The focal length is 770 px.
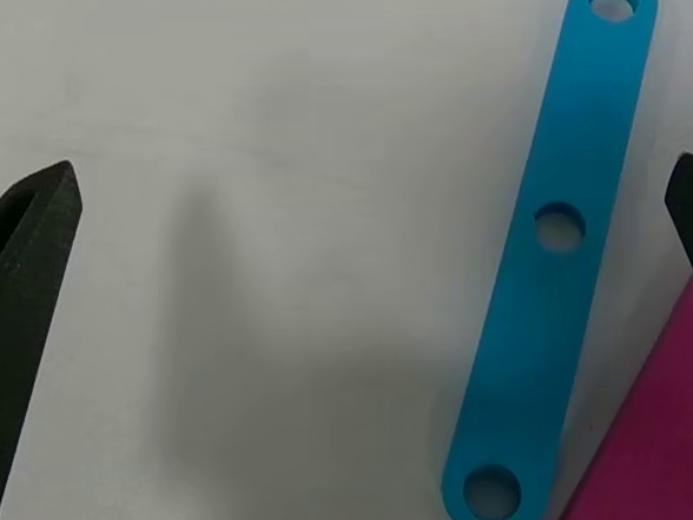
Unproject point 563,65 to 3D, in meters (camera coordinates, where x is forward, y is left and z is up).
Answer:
(0.156, -0.044, 0.040)

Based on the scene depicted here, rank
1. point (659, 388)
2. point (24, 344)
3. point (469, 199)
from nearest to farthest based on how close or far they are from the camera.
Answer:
1. point (24, 344)
2. point (659, 388)
3. point (469, 199)

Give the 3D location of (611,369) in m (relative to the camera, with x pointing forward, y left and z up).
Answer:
(0.148, -0.049, -0.020)

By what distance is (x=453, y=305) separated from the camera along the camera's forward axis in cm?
15.4

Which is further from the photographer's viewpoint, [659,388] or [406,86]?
[406,86]

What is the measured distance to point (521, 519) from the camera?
137 mm

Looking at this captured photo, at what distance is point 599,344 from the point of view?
0.149 meters

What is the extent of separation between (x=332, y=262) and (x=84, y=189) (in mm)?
59

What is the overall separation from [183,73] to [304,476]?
0.093m

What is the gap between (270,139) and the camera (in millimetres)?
168

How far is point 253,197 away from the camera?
16.5cm

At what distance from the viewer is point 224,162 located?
0.168 m

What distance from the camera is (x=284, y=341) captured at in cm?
15.6

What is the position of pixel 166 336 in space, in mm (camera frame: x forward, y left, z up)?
(160, 38, -16)

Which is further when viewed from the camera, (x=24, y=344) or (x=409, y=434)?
(x=409, y=434)

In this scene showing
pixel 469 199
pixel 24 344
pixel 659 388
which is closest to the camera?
pixel 24 344

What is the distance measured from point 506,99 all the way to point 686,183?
0.174 feet

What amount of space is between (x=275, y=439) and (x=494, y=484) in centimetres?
4.2

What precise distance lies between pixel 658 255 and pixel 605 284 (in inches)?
0.47

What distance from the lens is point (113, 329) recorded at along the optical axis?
0.161 metres

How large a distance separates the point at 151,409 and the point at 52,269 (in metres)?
0.053

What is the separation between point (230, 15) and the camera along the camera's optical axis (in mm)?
176
